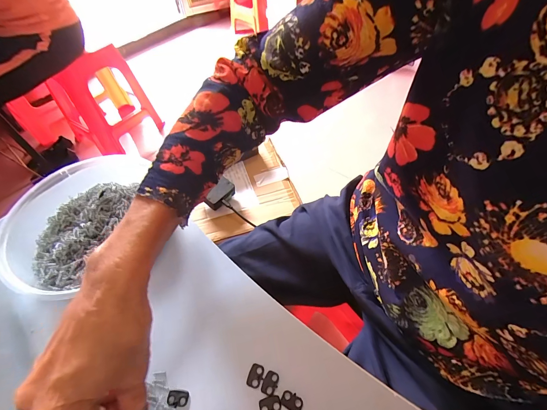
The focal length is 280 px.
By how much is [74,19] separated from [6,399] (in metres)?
1.417

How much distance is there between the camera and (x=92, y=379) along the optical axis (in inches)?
6.79

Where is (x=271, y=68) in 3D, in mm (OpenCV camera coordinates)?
(-2, -121, 246)

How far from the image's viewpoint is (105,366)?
0.176m

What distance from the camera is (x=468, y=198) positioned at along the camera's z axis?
0.211 metres

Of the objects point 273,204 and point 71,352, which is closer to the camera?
point 71,352

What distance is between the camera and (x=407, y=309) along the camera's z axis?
331mm

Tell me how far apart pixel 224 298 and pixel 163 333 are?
0.065m

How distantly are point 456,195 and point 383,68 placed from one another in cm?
13.2

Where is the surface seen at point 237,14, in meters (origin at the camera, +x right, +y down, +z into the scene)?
(-0.317, -1.663, 2.416)

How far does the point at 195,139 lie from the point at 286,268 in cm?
34.0

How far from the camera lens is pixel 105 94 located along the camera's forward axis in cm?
167.3

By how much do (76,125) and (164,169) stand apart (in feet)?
5.481

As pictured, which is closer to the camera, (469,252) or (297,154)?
(469,252)

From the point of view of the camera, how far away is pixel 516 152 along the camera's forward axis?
181 mm

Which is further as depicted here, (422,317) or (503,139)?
(422,317)

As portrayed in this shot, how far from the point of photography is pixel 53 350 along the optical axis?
0.179 metres

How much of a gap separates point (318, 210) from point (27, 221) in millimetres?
423

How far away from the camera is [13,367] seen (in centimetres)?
26.7

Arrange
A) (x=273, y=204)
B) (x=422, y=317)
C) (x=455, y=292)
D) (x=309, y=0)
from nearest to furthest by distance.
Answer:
(x=309, y=0), (x=455, y=292), (x=422, y=317), (x=273, y=204)

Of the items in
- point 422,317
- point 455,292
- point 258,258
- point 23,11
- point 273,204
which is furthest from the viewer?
point 23,11

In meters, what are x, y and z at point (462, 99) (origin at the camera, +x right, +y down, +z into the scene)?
(0.136, -0.076, 0.199)

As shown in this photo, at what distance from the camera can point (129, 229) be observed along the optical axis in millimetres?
205
